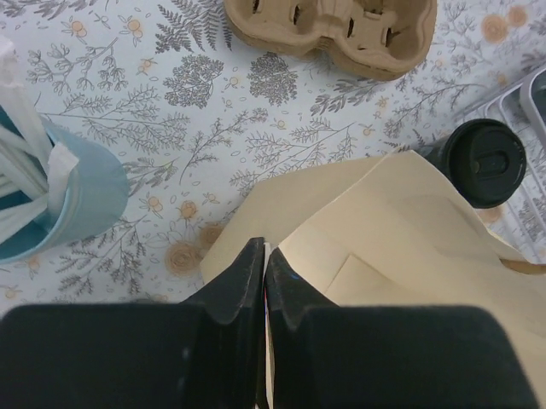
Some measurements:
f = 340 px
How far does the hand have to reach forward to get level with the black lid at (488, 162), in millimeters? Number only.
159
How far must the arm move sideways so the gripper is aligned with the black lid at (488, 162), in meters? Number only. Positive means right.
0.216
